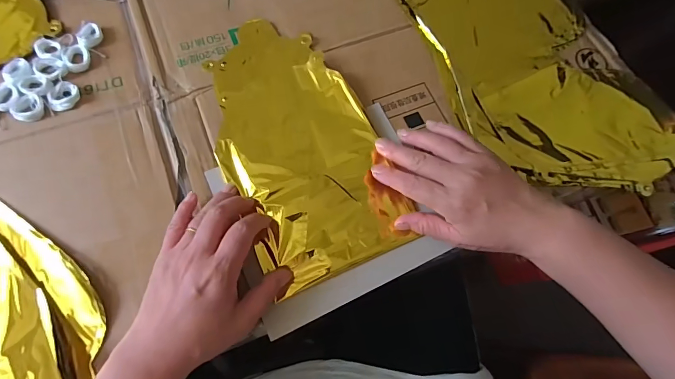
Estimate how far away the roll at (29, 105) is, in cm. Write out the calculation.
Edge pixels: (9, 107), (45, 107)
Actual span ~ 3.6 cm
Span in pixels = 45 - 9 = 36 px
Focal length ~ 380 px
Distance from the camera = focal length * actual span / span in pixels = 380 * 3.6 / 36 = 38.0 cm
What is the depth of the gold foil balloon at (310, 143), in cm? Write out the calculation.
Edge pixels: (241, 25), (355, 266)
Actual span ~ 27.0 cm
Span in pixels = sqrt((355 - 241)**2 + (266 - 25)**2) = 267 px
Distance from the camera = focal length * actual span / span in pixels = 380 * 27.0 / 267 = 38.4 cm
